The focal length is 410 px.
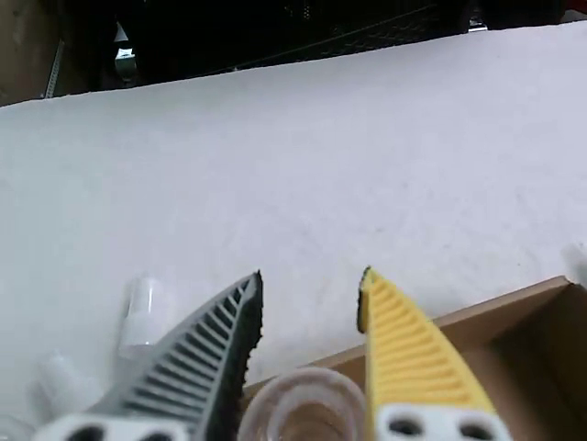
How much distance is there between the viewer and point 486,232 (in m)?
0.281

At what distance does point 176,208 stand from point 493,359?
24.4cm

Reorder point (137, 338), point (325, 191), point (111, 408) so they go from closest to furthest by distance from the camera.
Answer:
point (111, 408), point (137, 338), point (325, 191)

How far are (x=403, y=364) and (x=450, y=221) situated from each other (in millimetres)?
217

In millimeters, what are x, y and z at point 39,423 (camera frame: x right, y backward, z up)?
(-143, -233, -113)

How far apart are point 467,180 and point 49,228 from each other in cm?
32.2

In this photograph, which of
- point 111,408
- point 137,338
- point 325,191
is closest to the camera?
point 111,408

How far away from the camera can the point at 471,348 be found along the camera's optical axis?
229 mm

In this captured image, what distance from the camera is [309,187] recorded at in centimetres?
32.7

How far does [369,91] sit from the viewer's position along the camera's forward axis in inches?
15.32

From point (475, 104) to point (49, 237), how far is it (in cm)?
36.6

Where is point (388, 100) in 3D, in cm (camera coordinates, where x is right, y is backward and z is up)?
(8.6, -37.8, 11.1)

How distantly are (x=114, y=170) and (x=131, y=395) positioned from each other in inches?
12.62

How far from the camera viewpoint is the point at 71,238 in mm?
317

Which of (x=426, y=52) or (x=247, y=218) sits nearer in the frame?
(x=247, y=218)

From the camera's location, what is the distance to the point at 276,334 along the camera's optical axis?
0.251m

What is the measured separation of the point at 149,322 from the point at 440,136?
0.861 feet

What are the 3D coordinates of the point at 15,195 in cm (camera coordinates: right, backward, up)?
(-23.7, -35.2, 2.3)

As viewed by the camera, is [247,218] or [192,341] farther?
[247,218]

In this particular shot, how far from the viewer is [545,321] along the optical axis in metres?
0.211

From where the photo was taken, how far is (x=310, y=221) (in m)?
0.306

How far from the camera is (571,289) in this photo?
0.620 feet

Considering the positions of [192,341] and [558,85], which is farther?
[558,85]
